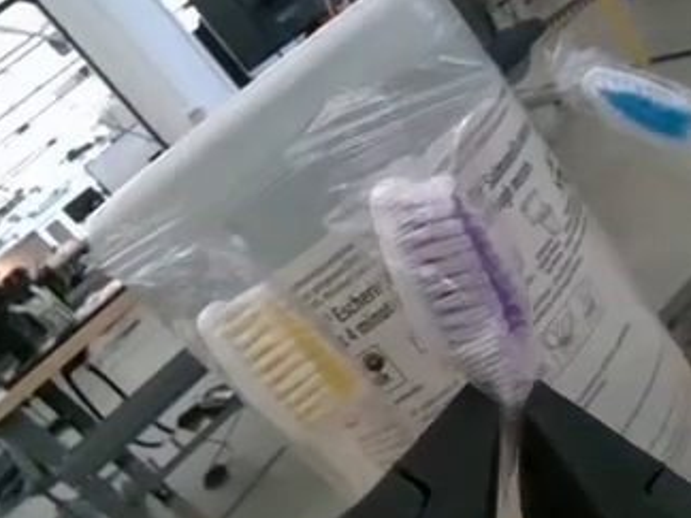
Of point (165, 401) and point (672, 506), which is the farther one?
point (165, 401)

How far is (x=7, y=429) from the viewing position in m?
2.523

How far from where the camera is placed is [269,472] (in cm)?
257.8

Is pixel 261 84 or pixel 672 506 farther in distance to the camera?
pixel 261 84

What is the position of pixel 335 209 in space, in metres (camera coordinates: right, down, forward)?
(-0.001, -0.009, 0.135)

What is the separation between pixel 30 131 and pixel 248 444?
2293 mm

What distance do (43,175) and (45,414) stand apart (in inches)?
69.93

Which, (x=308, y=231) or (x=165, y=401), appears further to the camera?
(x=165, y=401)

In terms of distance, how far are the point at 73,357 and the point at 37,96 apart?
7.388ft

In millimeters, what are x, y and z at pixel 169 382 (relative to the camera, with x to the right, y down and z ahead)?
(-587, 422, 2427)

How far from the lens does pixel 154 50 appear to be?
4.272 m

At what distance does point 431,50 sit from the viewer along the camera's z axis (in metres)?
0.145

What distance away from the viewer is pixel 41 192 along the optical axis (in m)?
4.139

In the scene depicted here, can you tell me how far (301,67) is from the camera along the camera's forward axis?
0.135 m

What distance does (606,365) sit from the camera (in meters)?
0.156

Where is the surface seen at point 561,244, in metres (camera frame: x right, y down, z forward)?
(0.050, -0.003, 0.154)

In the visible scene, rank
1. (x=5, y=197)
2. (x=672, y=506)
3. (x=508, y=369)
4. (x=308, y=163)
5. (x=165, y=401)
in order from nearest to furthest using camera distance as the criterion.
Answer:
(x=672, y=506) → (x=508, y=369) → (x=308, y=163) → (x=165, y=401) → (x=5, y=197)

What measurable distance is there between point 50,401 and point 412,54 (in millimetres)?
2961

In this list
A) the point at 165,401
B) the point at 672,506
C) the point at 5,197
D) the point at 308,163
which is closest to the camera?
the point at 672,506

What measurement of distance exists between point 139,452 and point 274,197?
2923 millimetres

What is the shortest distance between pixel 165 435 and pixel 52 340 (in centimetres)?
63.8

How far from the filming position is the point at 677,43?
3.255 m

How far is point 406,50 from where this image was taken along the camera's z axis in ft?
0.462
